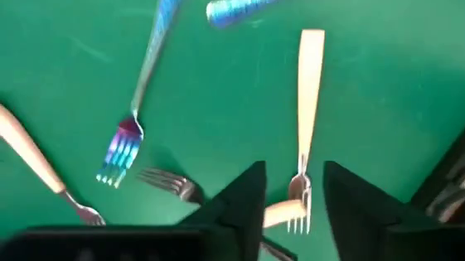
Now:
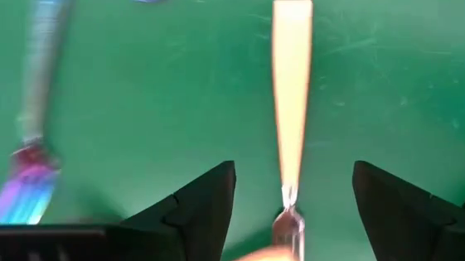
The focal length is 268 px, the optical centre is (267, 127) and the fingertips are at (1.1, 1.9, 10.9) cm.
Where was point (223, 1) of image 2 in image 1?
[269, 27]
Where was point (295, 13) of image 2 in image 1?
[314, 41]
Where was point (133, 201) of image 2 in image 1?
[192, 164]
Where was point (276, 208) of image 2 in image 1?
[292, 171]
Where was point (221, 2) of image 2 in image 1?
[268, 28]
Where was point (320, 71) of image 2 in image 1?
[327, 78]
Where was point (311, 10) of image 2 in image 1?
[323, 38]
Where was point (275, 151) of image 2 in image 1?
[295, 129]
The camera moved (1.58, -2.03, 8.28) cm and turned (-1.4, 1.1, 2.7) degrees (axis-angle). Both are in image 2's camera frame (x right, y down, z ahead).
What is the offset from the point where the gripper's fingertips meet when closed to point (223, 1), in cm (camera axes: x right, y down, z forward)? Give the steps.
Same point in image 1: (269, 27)
Lens distortion: small
Corrected for the turn = (269, 27) rotated by (1.4, -1.1, -2.7) degrees = (259, 20)
Parallax in x = 259 − 223 = 36 px
Pixels from centre = 259 − 267 = -8 px
Depth = (focal length × move right − pixels from centre × move ahead) / parallax = (268 × 1.58 − (-8) × 8.28) / 36 = (423.44 − (-66.24)) / 36 = 489.68 / 36 = 13.6 cm
Right of the camera = (x − centre x) × depth / focal length = (223 − 267) × 13.6 / 268 = -2.2 cm
Down from the camera = (y − centre y) × depth / focal length = (1 − 127) × 13.6 / 268 = -6.4 cm
Offset = (right, down, depth) − fingertips = (-2.2, -6.4, 13.6) − (1.1, 1.9, 10.9) = (-3.3, -8.3, 2.7) cm
Between the fingers? no
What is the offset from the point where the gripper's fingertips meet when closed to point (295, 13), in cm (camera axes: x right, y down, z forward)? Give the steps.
Same point in image 1: (314, 41)
Lens distortion: small
Corrected for the turn = (314, 41) rotated by (1.4, -1.1, -2.7) degrees = (305, 32)
Parallax in y = 32 − 13 = 19 px
Pixels from centre = 32 − 127 = -95 px
Depth = (focal length × move down − pixels from centre × move ahead) / parallax = (268 × (-2.03) − (-95) × 8.28) / 19 = (-544.04 − (-786.6)) / 19 = 242.56 / 19 = 12.8 cm
Right of the camera = (x − centre x) × depth / focal length = (295 − 267) × 12.8 / 268 = 1.3 cm
Down from the camera = (y − centre y) × depth / focal length = (13 − 127) × 12.8 / 268 = -5.4 cm
Offset = (right, down, depth) − fingertips = (1.3, -5.4, 12.8) − (1.1, 1.9, 10.9) = (0.2, -7.3, 1.9) cm
Between the fingers? no
